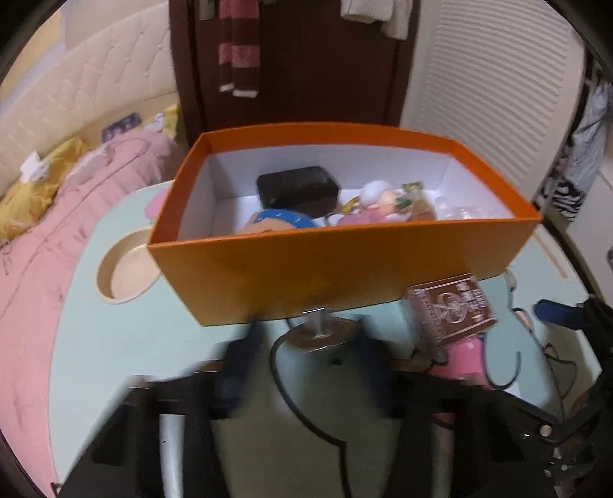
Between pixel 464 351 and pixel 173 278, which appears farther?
pixel 464 351

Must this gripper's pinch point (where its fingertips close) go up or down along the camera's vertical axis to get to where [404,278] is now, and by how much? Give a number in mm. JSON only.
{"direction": "up", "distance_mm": 25}

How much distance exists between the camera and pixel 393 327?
130 mm

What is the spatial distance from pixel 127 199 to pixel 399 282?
0.29m

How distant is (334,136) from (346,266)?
0.13 m

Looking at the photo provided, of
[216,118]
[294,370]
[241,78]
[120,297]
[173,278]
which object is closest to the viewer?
[173,278]

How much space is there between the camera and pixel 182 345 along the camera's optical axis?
4.59 inches

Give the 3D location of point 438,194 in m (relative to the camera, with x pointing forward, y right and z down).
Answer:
(0.224, 0.146, -0.073)

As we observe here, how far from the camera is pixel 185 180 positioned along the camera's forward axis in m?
0.12

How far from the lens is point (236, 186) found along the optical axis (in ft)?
0.64

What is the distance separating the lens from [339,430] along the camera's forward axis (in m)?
0.09

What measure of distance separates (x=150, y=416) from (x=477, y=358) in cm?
17.3

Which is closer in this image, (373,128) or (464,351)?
(464,351)

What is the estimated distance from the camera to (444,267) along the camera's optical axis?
12.1cm

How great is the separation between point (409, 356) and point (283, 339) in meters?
0.07

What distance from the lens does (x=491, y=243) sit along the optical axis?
0.366 ft

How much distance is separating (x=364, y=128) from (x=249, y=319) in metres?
0.17

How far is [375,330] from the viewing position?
13.0 cm

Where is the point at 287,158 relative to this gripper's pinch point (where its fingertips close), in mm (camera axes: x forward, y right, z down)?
(56, -16, -121)

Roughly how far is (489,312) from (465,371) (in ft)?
0.13

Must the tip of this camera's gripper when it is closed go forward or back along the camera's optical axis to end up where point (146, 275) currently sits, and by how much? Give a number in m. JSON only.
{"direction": "forward", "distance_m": 0.022}

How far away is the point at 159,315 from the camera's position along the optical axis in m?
0.13

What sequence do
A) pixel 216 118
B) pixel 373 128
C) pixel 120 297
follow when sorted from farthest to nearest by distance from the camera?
pixel 216 118 → pixel 373 128 → pixel 120 297

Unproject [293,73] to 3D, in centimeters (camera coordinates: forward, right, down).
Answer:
(57.0, -4.2, -58.7)

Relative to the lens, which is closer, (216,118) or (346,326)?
(346,326)

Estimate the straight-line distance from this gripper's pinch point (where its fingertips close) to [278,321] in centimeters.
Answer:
1.6

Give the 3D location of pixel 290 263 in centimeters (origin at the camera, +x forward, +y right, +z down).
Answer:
(9.6, -0.6, 0.1)
